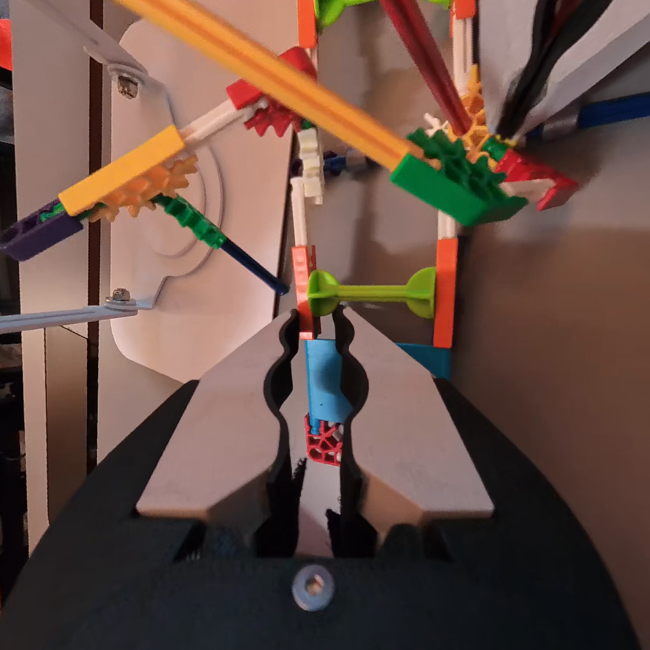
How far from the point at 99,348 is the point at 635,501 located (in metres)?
0.354

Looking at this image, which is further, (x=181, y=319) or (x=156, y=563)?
(x=181, y=319)

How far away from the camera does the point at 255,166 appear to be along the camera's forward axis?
0.621 feet

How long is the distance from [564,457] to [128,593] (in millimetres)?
138

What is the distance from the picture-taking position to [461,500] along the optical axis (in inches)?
2.49

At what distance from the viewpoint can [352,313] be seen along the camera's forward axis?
0.125 meters

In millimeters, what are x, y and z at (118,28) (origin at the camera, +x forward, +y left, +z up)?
(251, 144, 204)

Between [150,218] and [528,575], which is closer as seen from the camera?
[528,575]

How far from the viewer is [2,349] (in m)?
1.583

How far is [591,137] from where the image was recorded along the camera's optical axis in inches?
4.65

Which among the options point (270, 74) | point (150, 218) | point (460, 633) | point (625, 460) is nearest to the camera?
point (460, 633)

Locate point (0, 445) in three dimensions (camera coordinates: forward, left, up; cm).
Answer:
(132.9, 130.9, -49.0)

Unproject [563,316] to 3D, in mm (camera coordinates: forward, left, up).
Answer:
(123, -83, 2)

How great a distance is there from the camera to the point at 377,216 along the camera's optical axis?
158mm

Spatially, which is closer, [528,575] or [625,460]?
[528,575]

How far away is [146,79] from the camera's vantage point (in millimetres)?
209

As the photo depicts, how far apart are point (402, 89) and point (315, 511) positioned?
0.205m

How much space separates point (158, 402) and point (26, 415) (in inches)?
11.31

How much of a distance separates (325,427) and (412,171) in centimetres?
11.3

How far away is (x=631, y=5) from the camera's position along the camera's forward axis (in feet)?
0.244

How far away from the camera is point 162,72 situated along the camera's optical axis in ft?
0.733

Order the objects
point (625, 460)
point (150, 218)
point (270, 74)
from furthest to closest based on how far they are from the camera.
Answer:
point (150, 218), point (625, 460), point (270, 74)

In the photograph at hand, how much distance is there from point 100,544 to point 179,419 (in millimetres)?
29
